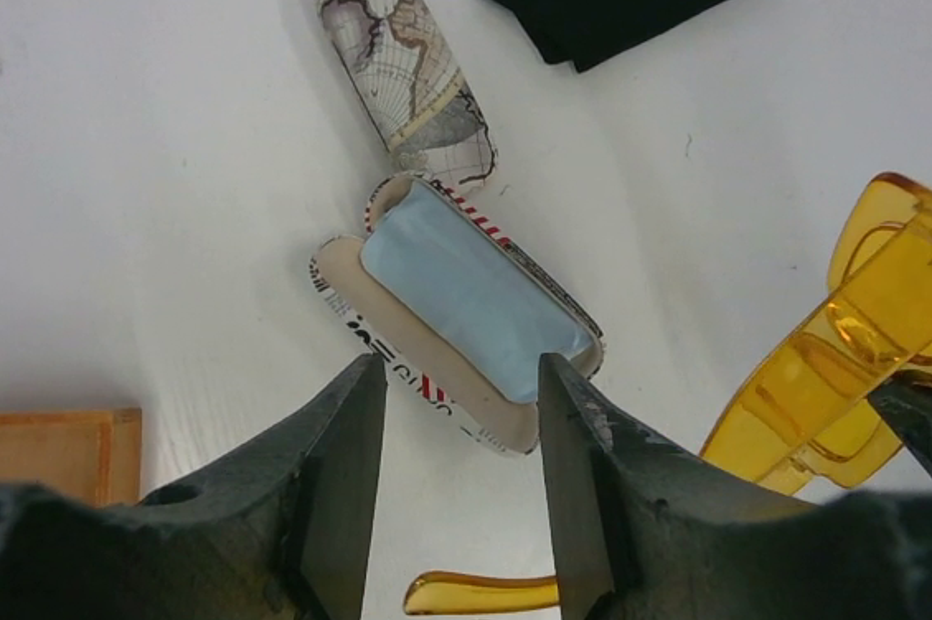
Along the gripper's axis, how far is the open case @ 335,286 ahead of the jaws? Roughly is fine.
0.13 metres more.
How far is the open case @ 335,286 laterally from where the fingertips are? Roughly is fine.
0.06 metres left or so.
